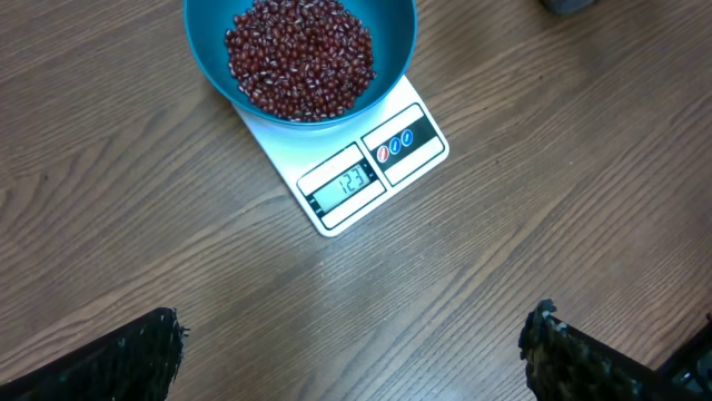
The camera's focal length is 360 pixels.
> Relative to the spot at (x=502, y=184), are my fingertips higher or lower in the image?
Lower
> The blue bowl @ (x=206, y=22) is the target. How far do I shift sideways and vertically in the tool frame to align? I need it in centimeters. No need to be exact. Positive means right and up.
(-11, 7)
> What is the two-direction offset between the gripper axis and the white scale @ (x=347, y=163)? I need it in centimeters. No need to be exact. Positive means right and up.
(-1, -4)
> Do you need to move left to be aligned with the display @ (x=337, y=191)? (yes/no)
Yes
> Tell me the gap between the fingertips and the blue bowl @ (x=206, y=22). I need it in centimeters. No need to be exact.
27
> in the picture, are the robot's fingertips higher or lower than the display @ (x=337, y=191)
Lower
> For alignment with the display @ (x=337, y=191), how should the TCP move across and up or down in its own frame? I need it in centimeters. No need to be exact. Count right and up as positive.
(-2, -7)
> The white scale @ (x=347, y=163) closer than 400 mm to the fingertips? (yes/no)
Yes
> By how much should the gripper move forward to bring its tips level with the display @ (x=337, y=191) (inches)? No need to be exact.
9
